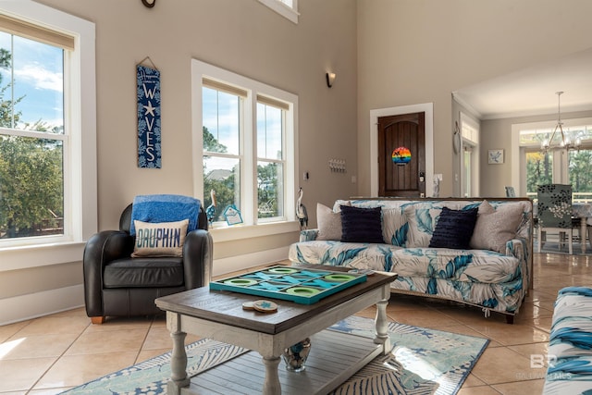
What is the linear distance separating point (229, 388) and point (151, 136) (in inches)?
106

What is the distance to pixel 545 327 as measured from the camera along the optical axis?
108 inches

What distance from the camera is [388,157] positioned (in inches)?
274

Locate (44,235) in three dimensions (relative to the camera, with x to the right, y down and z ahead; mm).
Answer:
(-1954, 295, 3219)

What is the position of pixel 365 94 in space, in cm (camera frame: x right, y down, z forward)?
(120, -177, 712)

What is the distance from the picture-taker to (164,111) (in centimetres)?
395

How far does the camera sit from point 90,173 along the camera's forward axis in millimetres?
3340

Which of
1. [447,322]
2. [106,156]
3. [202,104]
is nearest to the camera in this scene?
[447,322]

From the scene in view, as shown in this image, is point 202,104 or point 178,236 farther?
point 202,104

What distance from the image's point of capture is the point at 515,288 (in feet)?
9.16

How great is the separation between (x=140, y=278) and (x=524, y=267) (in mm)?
2773

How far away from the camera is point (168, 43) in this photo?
157 inches

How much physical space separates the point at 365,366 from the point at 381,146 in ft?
17.3

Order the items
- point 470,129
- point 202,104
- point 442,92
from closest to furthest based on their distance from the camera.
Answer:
point 202,104, point 442,92, point 470,129

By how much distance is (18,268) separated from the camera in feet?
9.70

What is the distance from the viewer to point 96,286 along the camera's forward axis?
2.80 m

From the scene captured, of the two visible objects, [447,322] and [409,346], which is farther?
[447,322]

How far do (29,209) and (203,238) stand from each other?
1.39 meters

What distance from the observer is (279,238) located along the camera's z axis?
5492mm

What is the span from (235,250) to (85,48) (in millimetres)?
2501

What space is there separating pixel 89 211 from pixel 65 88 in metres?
1.01

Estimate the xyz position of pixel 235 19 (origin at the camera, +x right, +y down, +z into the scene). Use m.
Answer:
(-0.69, -2.03, 4.74)

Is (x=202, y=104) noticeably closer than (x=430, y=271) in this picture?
No
